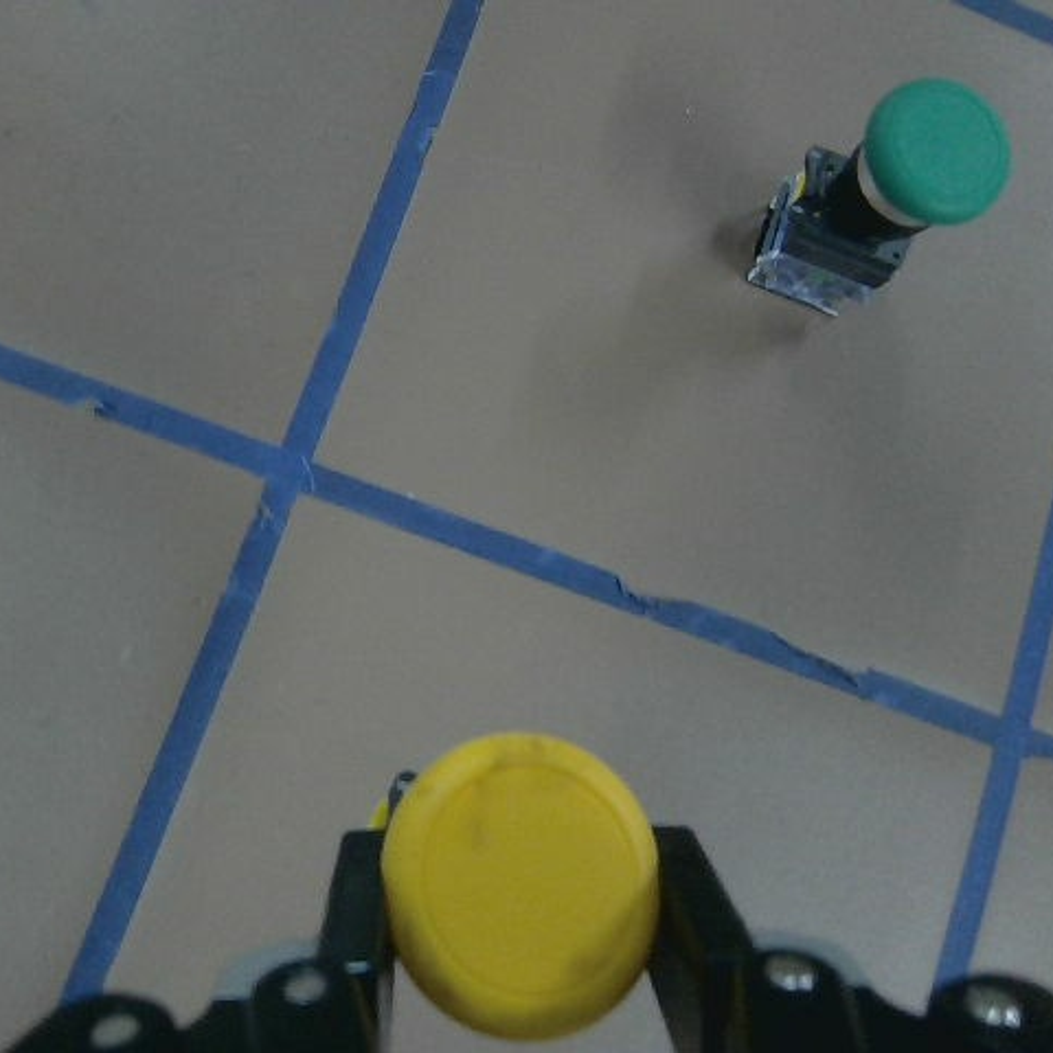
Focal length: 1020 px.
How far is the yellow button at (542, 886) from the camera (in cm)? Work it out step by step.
Real size ≈ 3.7 cm
Opposite edges: (387, 886), (657, 886)
Size in pixels = 657 - 387 = 270 px
Depth = focal length · real size / size in pixels = 1020 · 3.7 / 270 = 14.0 cm
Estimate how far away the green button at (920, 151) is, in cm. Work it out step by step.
Real size ≈ 3.7 cm
Opposite edges: (865, 151), (1008, 151)
Size in pixels = 1008 - 865 = 143 px
Depth = focal length · real size / size in pixels = 1020 · 3.7 / 143 = 26.4 cm
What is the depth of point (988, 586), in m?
0.321
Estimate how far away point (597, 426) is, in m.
0.313
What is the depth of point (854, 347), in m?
0.324
